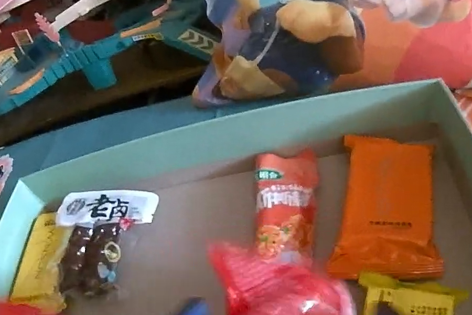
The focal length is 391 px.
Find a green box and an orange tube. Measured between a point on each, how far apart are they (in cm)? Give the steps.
Green box: pixel (220, 128), depth ≈ 29.0 cm
Orange tube: pixel (285, 202), depth ≈ 27.5 cm
Difference in the image plane ≈ 7.6 cm
Depth difference = 29.0 - 27.5 = 1.5 cm
Total distance = √(difference in the image plane² + depth difference²) = √(7.6² + 1.5²) = 7.7 cm
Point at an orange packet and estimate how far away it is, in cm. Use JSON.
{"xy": [386, 212], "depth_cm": 24.1}
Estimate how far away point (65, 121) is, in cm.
46.9
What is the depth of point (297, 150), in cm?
30.7
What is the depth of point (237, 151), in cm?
30.6
